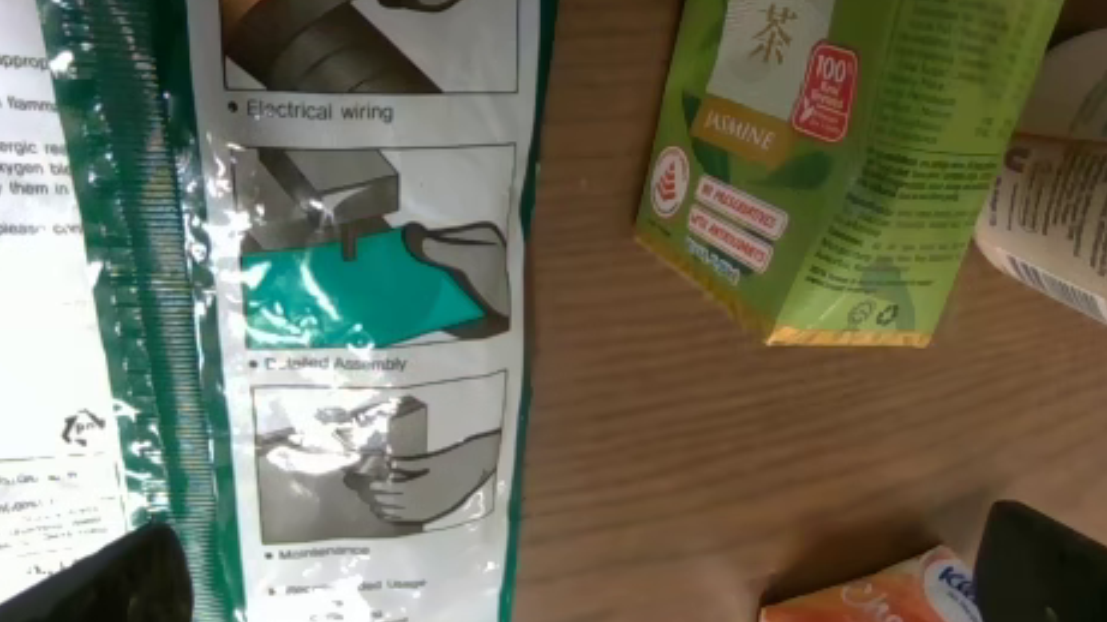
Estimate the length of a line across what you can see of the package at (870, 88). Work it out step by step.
Real size ≈ 6.3 cm
Opposite edges: (677, 44), (1014, 122)
Apparent size = √((1014 - 677)² + (122 - 44)²) = 346 px
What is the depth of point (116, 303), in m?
0.137
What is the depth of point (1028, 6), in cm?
11.8
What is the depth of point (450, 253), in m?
0.151
